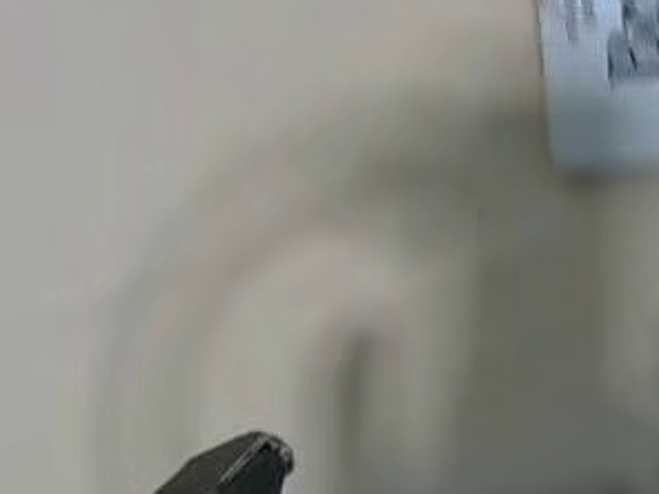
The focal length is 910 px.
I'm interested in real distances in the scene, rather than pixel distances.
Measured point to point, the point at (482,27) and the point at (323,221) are 6.3 centimeters apart.
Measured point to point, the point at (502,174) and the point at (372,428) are 7.2 centimeters apart.
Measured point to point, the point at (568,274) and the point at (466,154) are 3.9 centimeters apart.
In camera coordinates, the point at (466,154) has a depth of 22.6 centimeters.
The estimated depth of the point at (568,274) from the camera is 21.5 centimeters.
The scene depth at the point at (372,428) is 23.1 centimeters.
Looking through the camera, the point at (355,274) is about 23.4 centimeters away.
